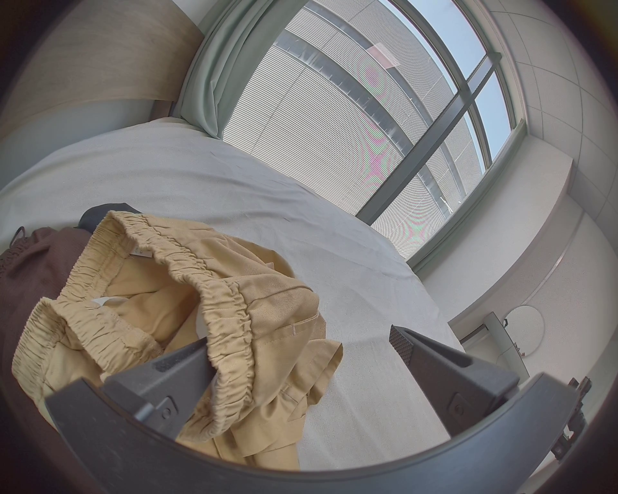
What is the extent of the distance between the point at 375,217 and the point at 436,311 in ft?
2.897

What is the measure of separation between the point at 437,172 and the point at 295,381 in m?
1.843

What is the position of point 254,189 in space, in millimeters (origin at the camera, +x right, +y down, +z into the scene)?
(-181, -196, 527)

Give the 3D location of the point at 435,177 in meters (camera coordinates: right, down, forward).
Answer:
(1.200, -0.667, 1.265)

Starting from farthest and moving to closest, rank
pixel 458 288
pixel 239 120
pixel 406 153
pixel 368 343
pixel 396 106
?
pixel 458 288 → pixel 406 153 → pixel 396 106 → pixel 239 120 → pixel 368 343

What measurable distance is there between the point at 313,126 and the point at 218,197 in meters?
0.889

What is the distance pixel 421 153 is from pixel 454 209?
0.980 metres

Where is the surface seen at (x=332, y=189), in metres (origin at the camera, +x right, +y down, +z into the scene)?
(0.185, -0.459, 1.263)

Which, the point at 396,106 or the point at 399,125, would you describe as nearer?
the point at 396,106

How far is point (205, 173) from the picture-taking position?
0.401 meters

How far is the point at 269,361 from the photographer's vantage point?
0.087 meters

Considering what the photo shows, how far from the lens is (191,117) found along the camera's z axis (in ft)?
1.927

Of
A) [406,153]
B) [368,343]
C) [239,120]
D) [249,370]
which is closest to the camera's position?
[249,370]

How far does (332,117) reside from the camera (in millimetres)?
903

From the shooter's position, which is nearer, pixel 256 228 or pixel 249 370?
pixel 249 370

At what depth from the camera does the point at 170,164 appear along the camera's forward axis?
324 millimetres

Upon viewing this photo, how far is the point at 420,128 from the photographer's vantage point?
1044 millimetres

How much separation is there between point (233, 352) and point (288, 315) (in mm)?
43

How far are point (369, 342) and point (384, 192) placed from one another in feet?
4.348

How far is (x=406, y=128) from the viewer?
1.037 m

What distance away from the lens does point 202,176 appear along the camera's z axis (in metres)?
0.379

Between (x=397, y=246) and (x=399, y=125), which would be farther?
(x=397, y=246)

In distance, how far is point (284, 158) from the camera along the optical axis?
1012 millimetres
